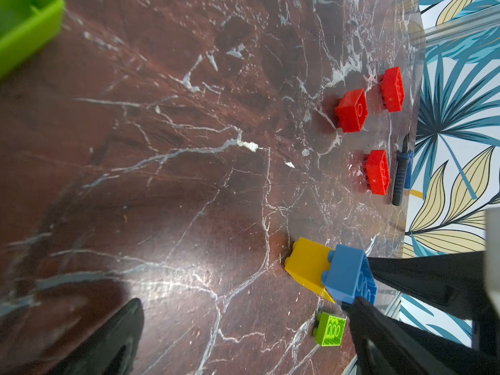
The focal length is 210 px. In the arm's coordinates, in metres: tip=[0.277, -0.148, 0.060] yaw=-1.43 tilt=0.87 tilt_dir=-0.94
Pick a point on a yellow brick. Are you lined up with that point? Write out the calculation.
Yellow brick: at (306, 262)
Spot straight below the gripper: (192, 270)
Offset right in the image ≈ 0.092 m
Offset up in the image ≈ -0.019 m (measured parallel to the ground, though from here the point appears above the landing spot)
Image right, in the arm's axes = (cos(yaw), sin(yaw)) = (cos(-1.43), sin(-1.43)) = (0.140, -0.990)
Image up, in the arm's axes = (-sin(yaw), cos(yaw)) = (0.990, 0.140)
Move = offset right × image right + offset up × image up = 0.092 × (0.140, -0.990) + (-0.019) × (0.990, 0.140) = (-0.006, -0.094) m
New position = tip + move = (0.277, -0.148) + (-0.006, -0.094) = (0.271, -0.242) m
Distance to move = √((-0.006)² + (-0.094)²) = 0.094 m
Lined up (within 0.02 m)? 0.094 ≥ 0.02, so no
